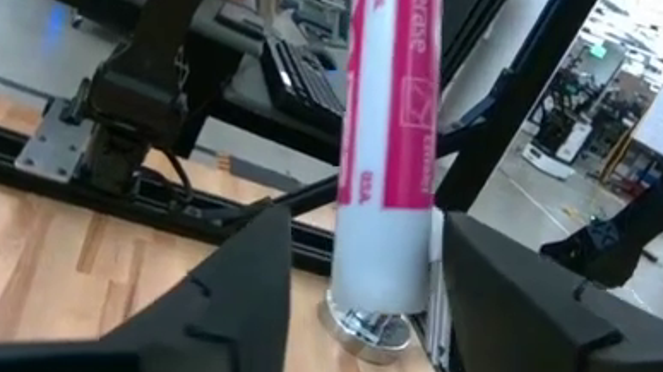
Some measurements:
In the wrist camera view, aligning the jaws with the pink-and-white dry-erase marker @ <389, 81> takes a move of 3 millimeters right and 28 millimeters up.
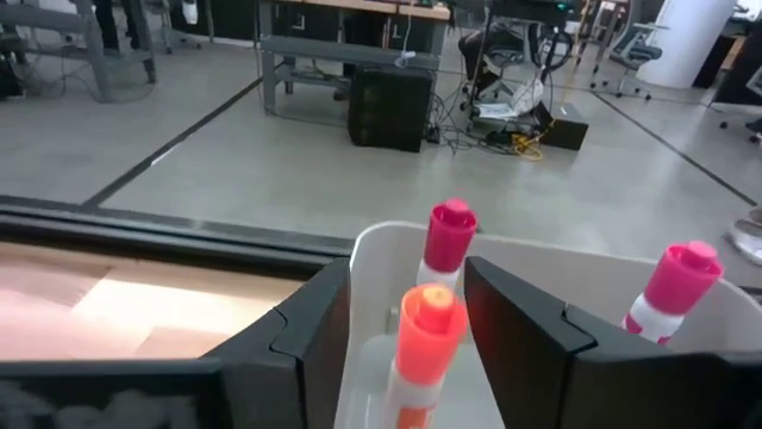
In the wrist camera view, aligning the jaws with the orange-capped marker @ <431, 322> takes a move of 3 millimeters right and 6 millimeters down.
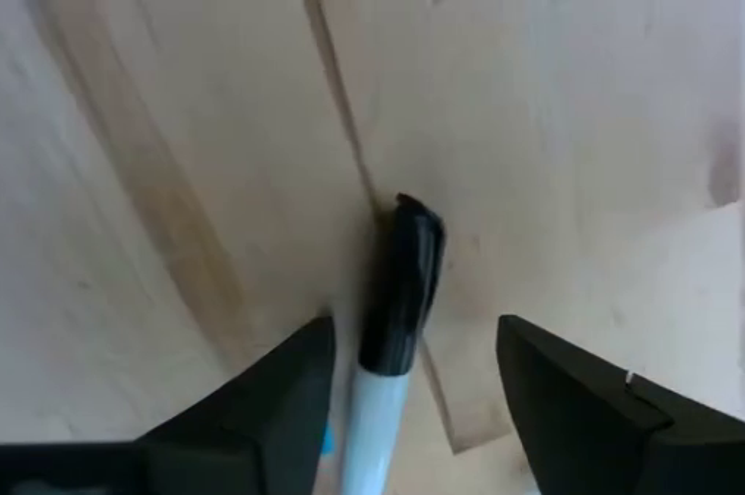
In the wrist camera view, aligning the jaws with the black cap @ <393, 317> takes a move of 7 millimeters left and 10 millimeters up.
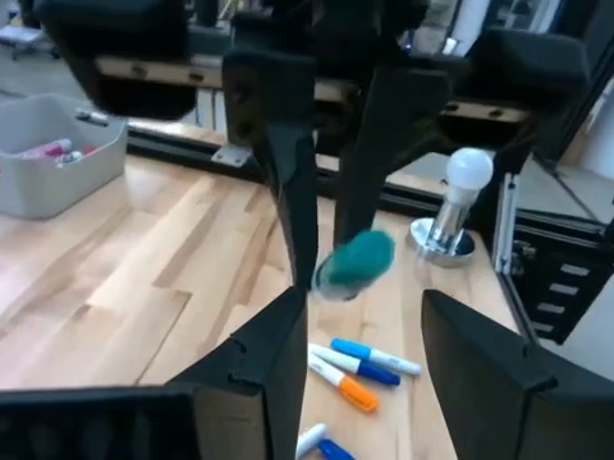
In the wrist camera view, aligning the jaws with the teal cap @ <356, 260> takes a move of 3 millimeters left and 3 millimeters up.
